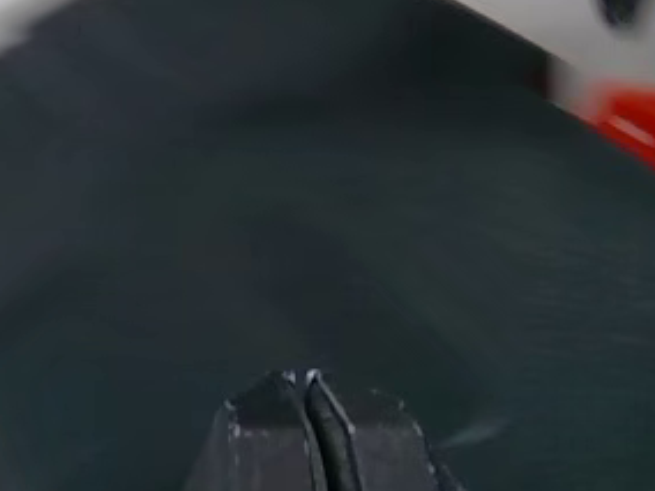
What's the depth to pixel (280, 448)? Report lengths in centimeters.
7.3 centimeters

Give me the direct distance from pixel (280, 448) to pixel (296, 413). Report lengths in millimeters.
6 millimeters

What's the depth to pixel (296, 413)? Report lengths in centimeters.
7.9 centimeters

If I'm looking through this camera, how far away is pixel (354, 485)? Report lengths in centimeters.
7.0 centimeters

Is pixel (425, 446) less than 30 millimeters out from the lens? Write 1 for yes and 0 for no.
0

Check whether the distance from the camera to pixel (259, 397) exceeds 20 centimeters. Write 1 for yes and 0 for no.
0

